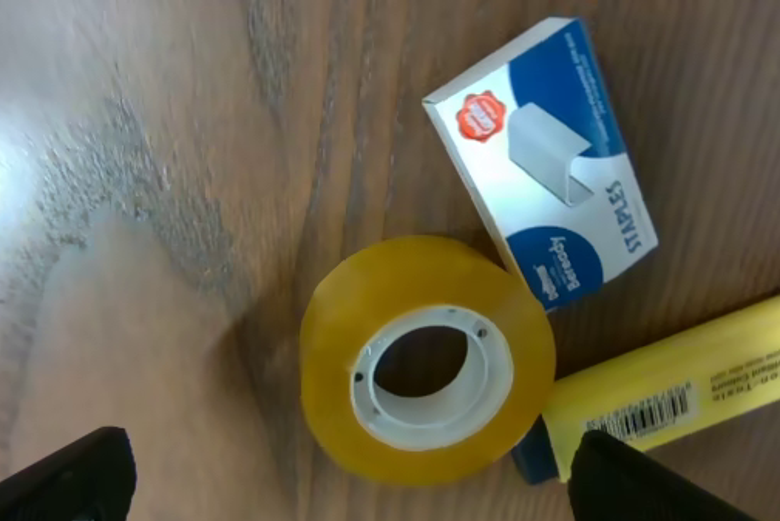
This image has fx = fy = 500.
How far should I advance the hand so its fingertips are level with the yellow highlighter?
2.6 cm
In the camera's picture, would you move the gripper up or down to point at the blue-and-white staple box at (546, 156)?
up
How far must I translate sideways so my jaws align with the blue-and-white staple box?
3.9 cm right
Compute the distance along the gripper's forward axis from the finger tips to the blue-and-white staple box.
2.6 cm
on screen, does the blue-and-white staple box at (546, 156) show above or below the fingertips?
above
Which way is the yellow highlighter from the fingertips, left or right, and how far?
8.5 cm right
